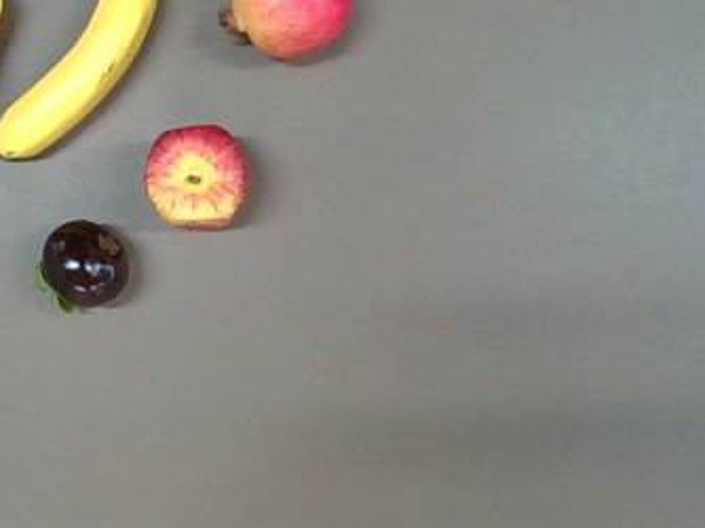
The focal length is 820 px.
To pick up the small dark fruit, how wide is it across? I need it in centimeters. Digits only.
6.1
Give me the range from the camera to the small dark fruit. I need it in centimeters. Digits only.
55.4
